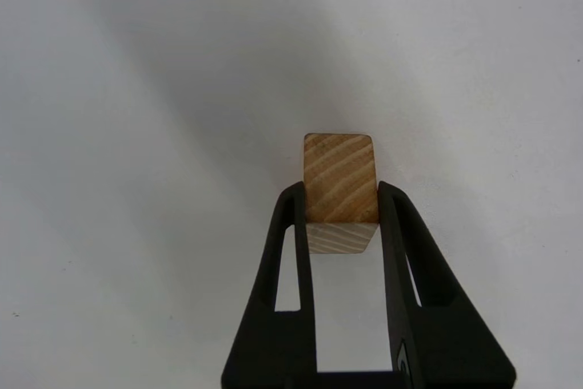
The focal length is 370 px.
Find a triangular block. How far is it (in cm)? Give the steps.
Location: (340, 177)
Opposite edges: (305, 194), (376, 191)
Span in the image = √((376 − 305)² + (194 − 191)²) = 71 px
Real span ≈ 2.3 cm
Depth = focal length × real span / span in the image = 370 × 2.3 / 71 = 12.0 cm
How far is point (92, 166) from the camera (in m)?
0.13
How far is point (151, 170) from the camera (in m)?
0.14
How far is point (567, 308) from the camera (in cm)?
18.0
